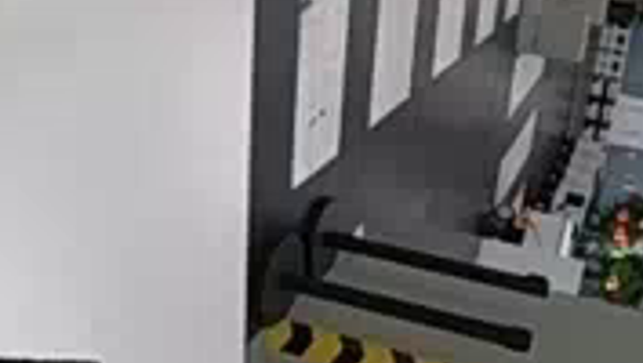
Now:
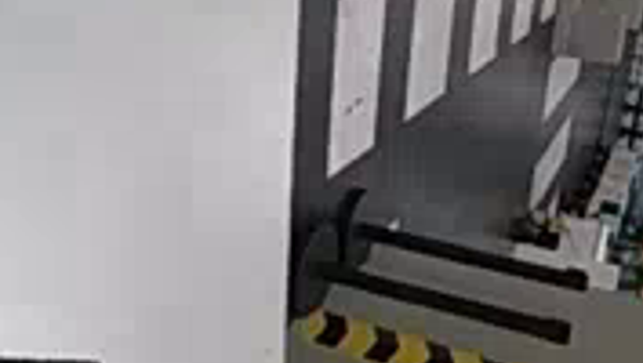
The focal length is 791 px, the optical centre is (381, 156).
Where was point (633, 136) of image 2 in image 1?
[598, 126]
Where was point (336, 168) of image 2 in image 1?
[300, 179]
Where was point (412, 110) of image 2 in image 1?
[376, 117]
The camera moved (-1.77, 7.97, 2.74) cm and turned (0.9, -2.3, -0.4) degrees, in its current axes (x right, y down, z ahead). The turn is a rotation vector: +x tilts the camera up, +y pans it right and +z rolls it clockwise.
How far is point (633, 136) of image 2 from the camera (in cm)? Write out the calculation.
Match in image 1: (598, 126)
Lens distortion: small
Corrected for the turn = (598, 126) rotated by (-0.9, 2.3, 0.4) degrees = (633, 140)
Parallax in y = 140 - 136 = 4 px, too small to triangulate
Depth by eye: about 1437.9 cm
